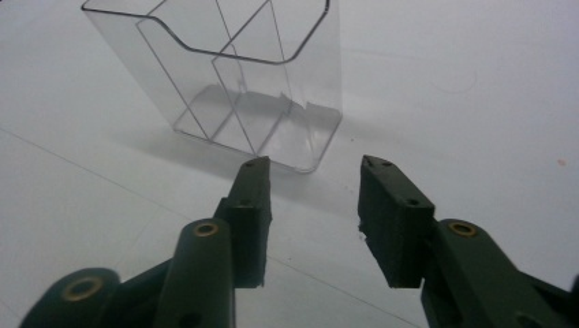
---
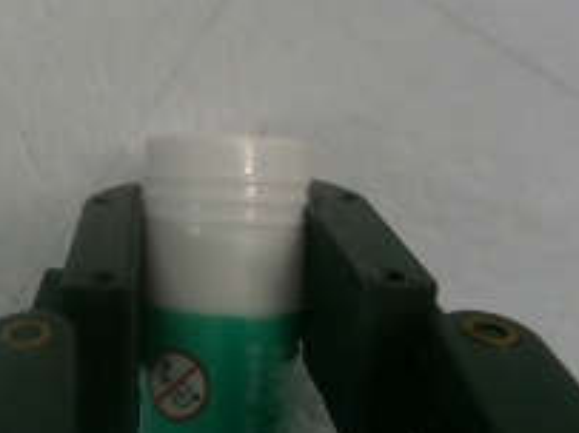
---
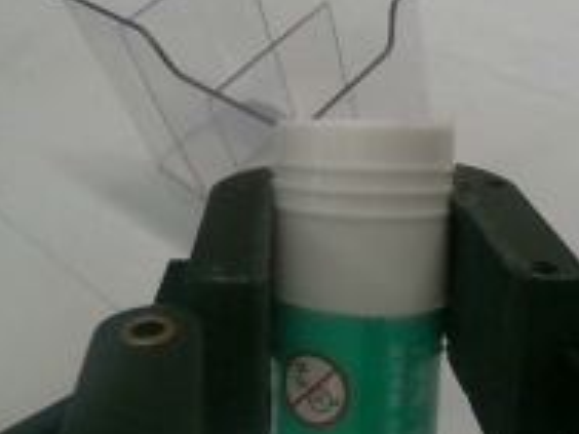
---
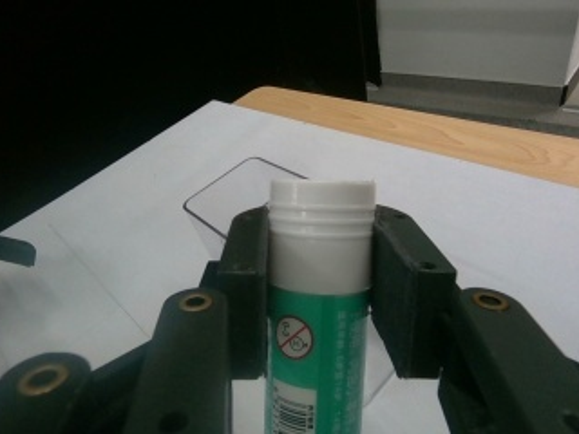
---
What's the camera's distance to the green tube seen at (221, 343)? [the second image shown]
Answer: 85 millimetres
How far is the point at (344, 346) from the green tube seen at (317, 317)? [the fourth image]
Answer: 9 millimetres
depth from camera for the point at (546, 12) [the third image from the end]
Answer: 131 millimetres
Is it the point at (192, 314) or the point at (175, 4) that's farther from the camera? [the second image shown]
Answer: the point at (175, 4)
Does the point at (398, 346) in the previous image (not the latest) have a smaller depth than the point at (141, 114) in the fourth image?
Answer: yes
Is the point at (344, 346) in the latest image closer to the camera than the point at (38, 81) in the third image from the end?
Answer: yes
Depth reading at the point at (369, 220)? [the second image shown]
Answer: 91 millimetres
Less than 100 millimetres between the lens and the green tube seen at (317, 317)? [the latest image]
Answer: yes
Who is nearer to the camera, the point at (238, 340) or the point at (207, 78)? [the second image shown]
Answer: the point at (238, 340)
